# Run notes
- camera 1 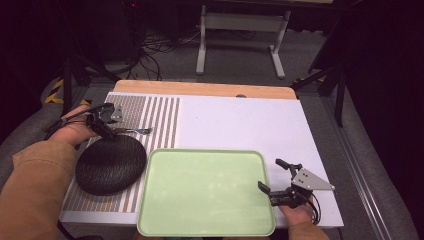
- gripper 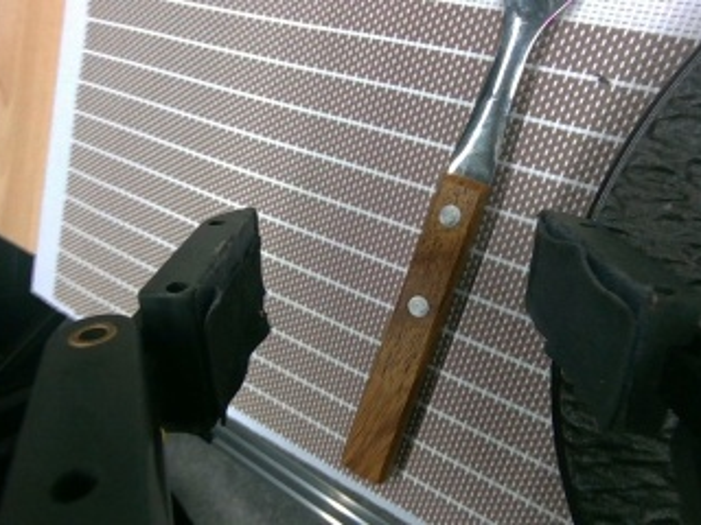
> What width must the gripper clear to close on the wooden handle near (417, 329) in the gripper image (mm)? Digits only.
15
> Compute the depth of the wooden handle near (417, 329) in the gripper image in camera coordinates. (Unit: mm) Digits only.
138
